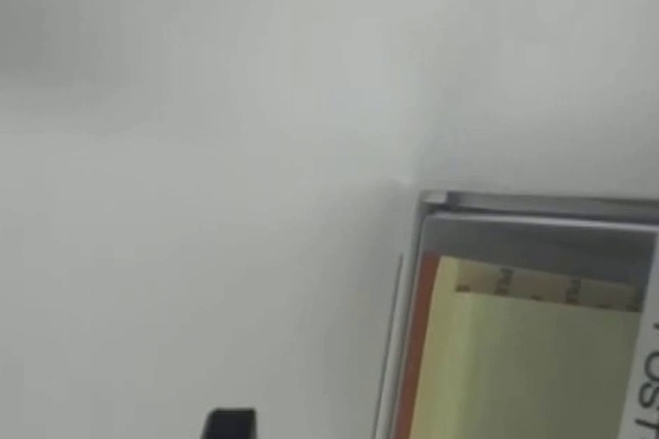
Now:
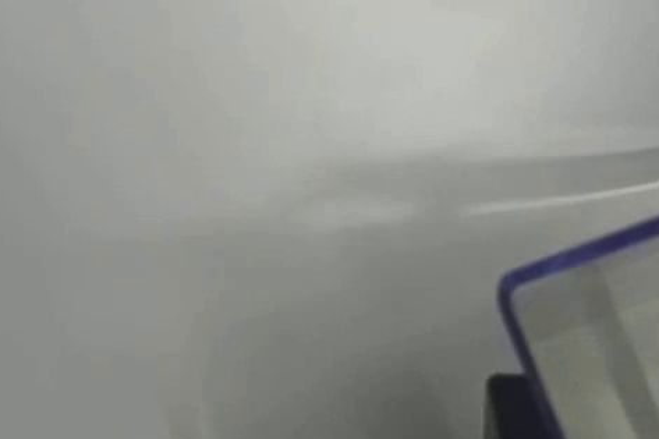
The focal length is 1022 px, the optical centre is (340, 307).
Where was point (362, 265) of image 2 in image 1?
[294, 237]
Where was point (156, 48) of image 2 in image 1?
[220, 53]
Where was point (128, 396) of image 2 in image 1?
[117, 263]
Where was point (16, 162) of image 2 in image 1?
[105, 97]
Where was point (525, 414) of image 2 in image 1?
on the gripper
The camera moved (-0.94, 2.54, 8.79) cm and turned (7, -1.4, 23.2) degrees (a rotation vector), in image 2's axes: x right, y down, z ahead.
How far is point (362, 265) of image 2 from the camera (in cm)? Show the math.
In image 1: (294, 237)
Lens distortion: small
Corrected for the turn = (294, 237) rotated by (-7, 1.4, -23.2) degrees = (319, 377)
Shift in y = 377 - 265 = 112 px
Pixels from centre = 377 - 307 = 70 px
Depth = (focal length * move down - pixels from centre * move ahead) / shift = (1022 * 2.54 - 70 * 8.79) / 112 = (2595.88 - 615.3) / 112 = 1980.58 / 112 = 17.7 cm
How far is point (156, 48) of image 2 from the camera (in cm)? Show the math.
In image 1: (220, 53)
Lens distortion: small
Corrected for the turn = (220, 53) rotated by (-7, 1.4, -23.2) degrees = (183, 240)
Shift in y = 240 - 48 = 192 px
Pixels from centre = 240 - 307 = -67 px
Depth = (focal length * move down - pixels from centre * move ahead) / shift = (1022 * 2.54 - (-67) * 8.79) / 192 = (2595.88 - (-588.93)) / 192 = 3184.81 / 192 = 16.6 cm
